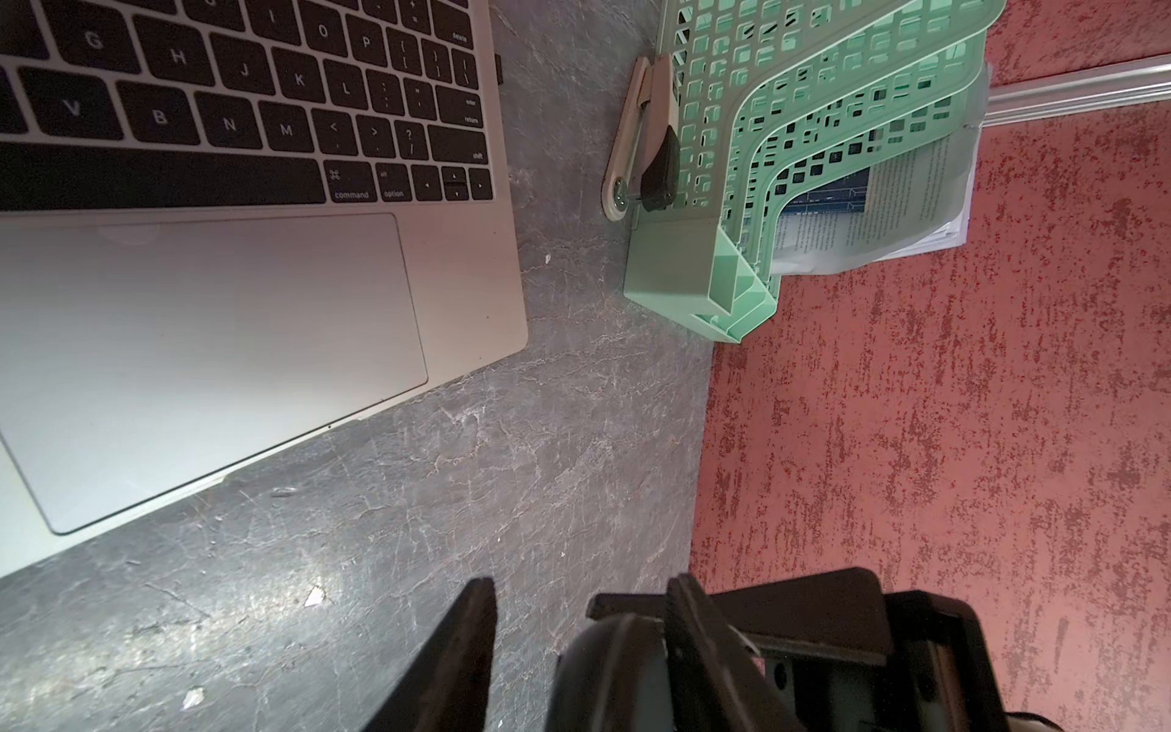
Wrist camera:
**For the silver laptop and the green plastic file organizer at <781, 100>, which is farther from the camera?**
The green plastic file organizer

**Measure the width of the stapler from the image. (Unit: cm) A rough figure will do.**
6 cm

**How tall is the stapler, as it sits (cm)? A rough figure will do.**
6 cm

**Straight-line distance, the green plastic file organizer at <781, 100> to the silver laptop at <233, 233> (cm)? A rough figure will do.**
48 cm

